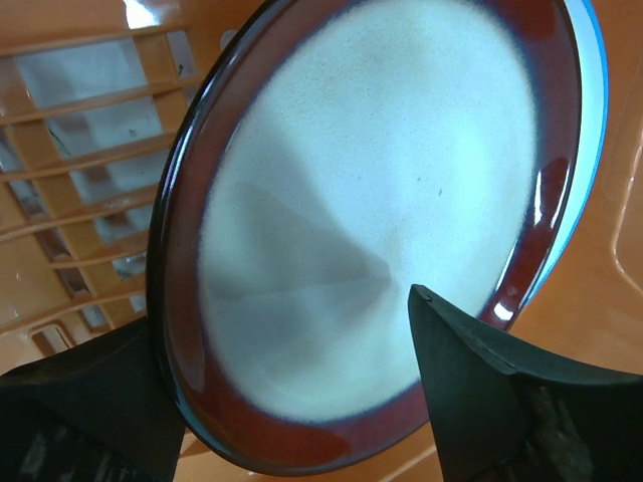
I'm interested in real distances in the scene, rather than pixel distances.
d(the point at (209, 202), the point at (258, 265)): 3.1 cm
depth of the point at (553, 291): 26.7 cm
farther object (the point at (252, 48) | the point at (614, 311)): the point at (614, 311)
